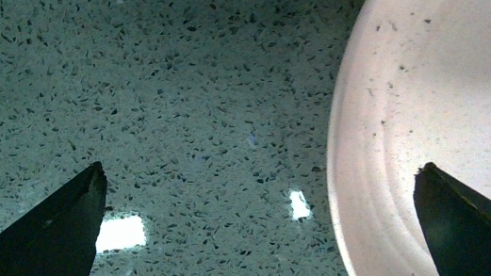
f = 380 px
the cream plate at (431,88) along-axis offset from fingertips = 4.6 cm.
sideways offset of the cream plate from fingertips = Right: 6.9 cm.
